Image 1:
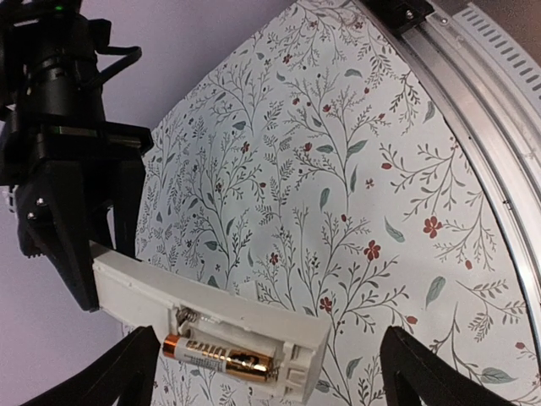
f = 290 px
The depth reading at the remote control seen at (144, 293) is 11.3cm.
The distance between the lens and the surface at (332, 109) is 34.3cm.
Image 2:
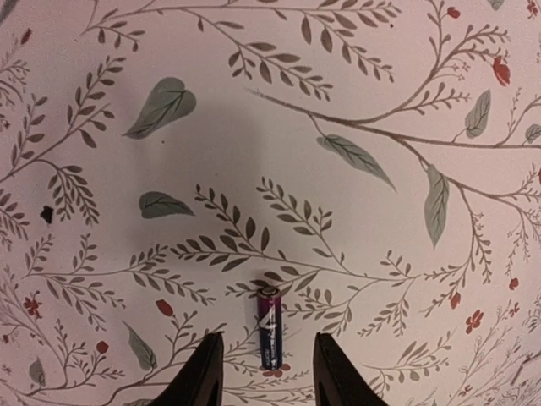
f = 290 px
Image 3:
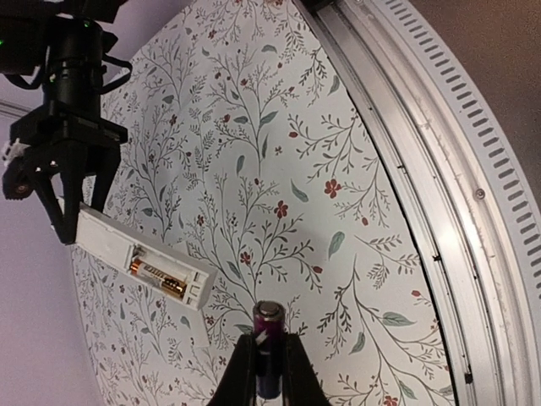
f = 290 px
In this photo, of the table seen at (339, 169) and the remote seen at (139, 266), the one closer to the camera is the remote.
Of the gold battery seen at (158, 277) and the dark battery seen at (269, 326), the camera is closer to the dark battery.
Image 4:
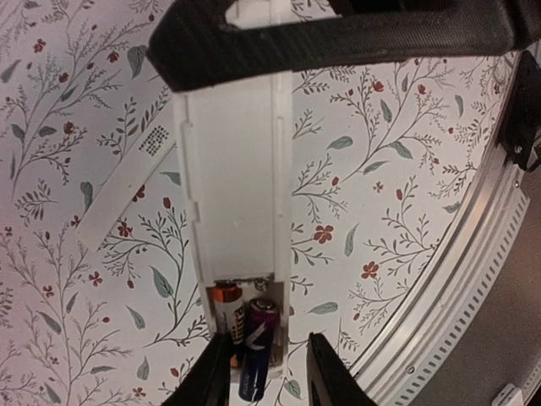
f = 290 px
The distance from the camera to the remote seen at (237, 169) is 7.0cm.
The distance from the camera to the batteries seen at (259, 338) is 9.3cm.
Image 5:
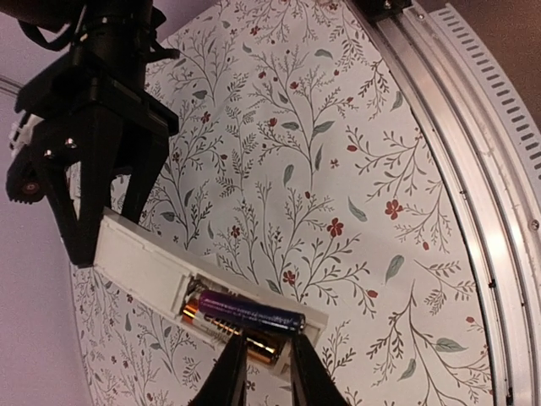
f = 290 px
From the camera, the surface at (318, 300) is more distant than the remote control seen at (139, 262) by 16.4cm.
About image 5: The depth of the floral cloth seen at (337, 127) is 31.3cm.
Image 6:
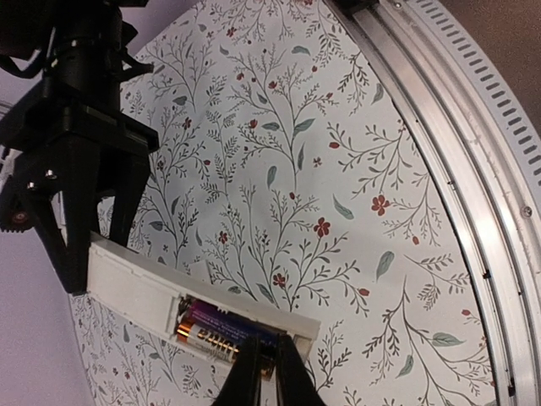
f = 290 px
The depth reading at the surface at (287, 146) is 32.2cm.
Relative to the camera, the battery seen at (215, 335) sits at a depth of 10.8cm.
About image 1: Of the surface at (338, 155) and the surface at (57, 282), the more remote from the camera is the surface at (57, 282).
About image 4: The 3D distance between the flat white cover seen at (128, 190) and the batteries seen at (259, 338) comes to 18.8cm.
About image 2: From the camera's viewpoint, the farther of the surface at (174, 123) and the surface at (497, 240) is the surface at (497, 240).
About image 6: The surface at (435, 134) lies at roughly 24.9cm from the camera.
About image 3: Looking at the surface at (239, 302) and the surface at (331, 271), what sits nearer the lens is the surface at (331, 271).
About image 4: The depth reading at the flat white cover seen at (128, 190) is 22.9cm.
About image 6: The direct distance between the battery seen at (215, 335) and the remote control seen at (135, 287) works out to 4.4cm.
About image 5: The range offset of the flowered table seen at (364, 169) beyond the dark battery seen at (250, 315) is 18.5cm.
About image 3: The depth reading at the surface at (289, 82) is 33.9cm.
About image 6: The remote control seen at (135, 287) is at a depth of 11.9cm.
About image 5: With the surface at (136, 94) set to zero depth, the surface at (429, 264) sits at 9.1cm.
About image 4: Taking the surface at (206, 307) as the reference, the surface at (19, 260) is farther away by 12.6cm.
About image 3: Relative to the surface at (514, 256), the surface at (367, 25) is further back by 10.0cm.
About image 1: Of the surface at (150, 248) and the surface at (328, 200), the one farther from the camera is the surface at (150, 248).
